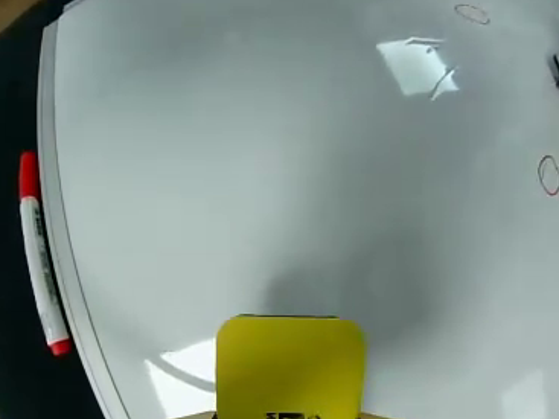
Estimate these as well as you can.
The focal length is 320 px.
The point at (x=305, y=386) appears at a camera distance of 8.8 centimeters.
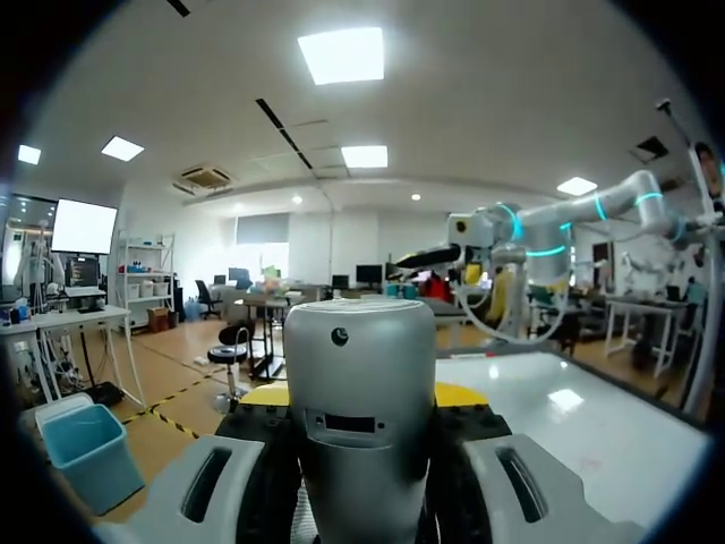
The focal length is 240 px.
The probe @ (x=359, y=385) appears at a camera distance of 6.4 centimeters.
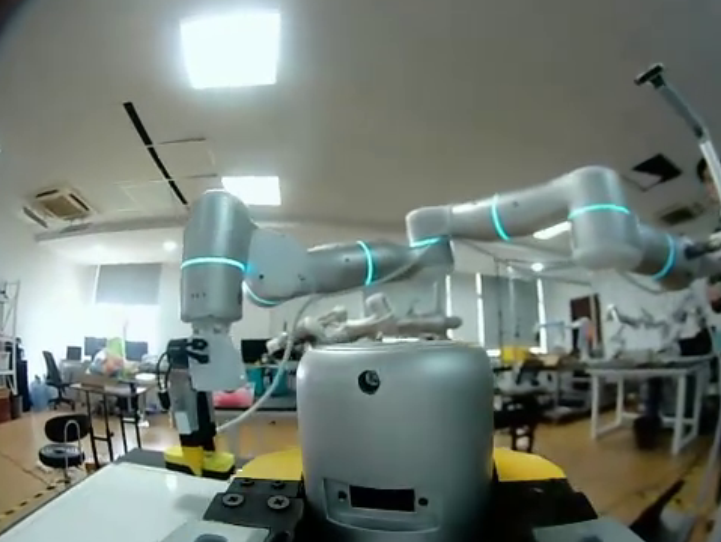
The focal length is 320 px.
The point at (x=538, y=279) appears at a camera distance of 471.0 centimeters.
